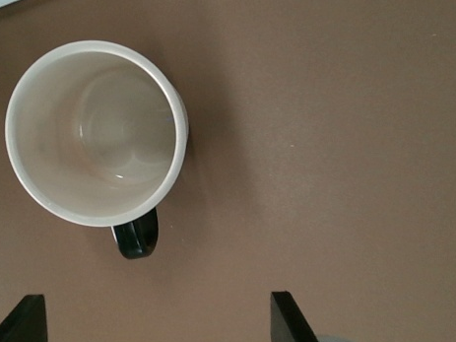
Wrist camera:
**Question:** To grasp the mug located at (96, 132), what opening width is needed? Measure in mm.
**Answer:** ~98 mm

